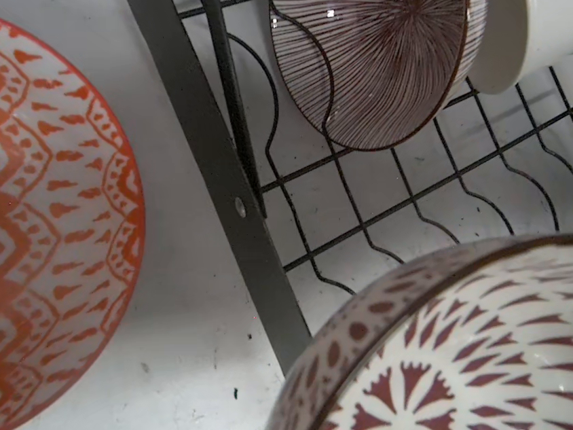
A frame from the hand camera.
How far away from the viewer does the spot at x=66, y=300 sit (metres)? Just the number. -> 0.158
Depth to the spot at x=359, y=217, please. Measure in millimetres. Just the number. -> 262
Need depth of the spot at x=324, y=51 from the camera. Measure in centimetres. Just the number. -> 25.2
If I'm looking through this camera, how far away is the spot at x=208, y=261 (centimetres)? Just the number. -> 22.9
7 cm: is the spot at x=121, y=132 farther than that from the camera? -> Yes.
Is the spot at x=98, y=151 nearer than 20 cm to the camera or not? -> Yes.
